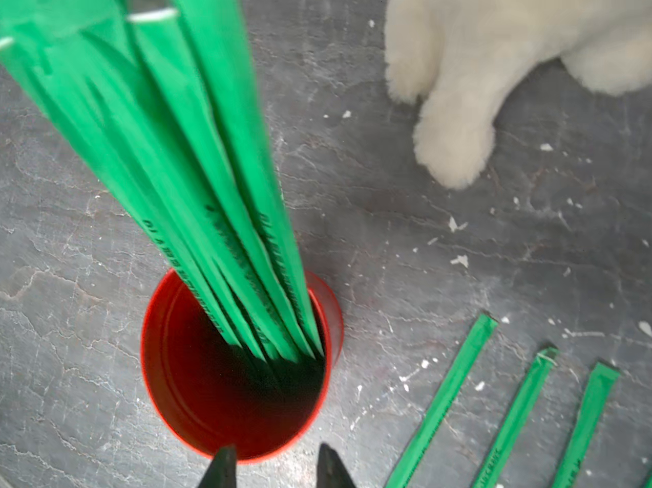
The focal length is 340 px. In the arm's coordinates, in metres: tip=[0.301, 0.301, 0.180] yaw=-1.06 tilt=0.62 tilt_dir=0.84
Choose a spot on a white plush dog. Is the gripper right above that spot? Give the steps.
White plush dog: pixel (480, 18)
Going straight down, the gripper lands at: (310, 410)
Offset right in the picture: about 0.082 m
Offset up in the picture: about 0.173 m
Picture right, in the arm's axes = (cos(yaw), sin(yaw)) = (cos(-1.06), sin(-1.06)) = (0.489, -0.872)
Picture up, in the arm's axes = (-sin(yaw), cos(yaw)) = (0.872, 0.489)
Move = offset right * picture right + offset up * picture up = 0.082 * (0.489, -0.872) + 0.173 * (0.872, 0.489) = (0.191, 0.013) m
Target = tip + move = (0.301, 0.301) + (0.191, 0.013) = (0.492, 0.314) m
Distance to move = sqrt(0.191^2 + 0.013^2) = 0.191 m
Lined up (within 0.02 m)? 0.191 >= 0.02, so no
